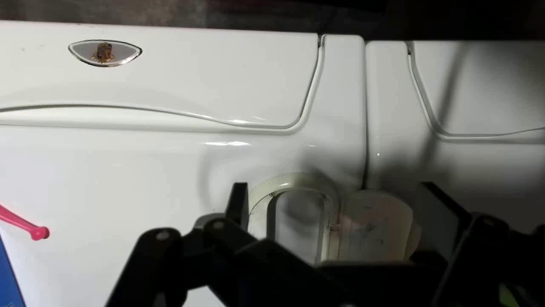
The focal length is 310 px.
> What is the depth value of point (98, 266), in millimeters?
Around 473mm.
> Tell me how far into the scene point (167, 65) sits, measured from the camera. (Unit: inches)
Around 16.8in.
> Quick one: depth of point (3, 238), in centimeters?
Around 45.8cm.
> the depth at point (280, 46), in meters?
Around 0.436m.
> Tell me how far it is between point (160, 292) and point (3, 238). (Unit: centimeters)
Around 53.0cm.
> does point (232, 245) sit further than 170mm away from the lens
Nope.
